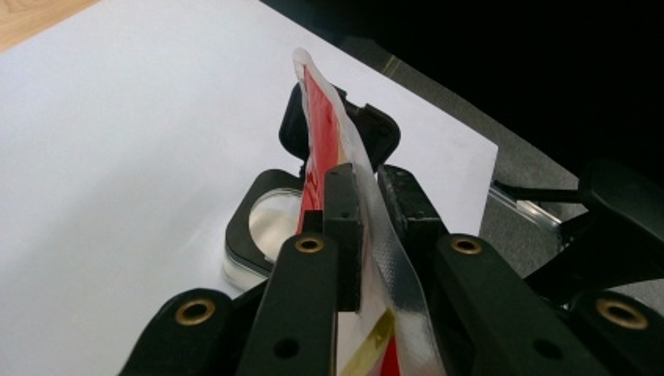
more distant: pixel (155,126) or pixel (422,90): pixel (422,90)
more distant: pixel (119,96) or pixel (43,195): pixel (119,96)
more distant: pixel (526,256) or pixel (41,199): pixel (526,256)
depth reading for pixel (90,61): 34.0 centimeters
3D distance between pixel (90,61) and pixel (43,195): 15.0 centimeters
